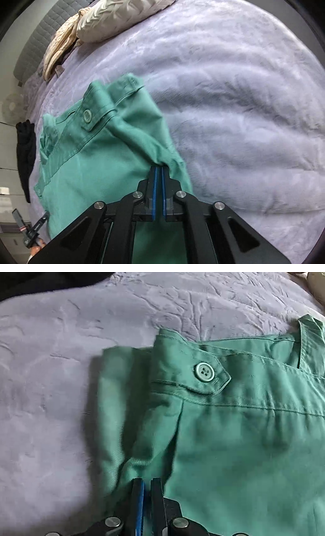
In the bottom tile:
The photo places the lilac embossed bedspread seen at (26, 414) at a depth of 11.4 cm.
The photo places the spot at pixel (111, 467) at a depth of 10.6 cm.
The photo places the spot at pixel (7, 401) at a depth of 11.3 cm.
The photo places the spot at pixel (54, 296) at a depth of 15.4 cm.
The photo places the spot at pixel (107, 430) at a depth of 11.4 cm.
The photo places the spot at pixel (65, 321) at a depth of 14.8 cm.
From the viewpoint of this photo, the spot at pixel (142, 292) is 16.4 cm away.
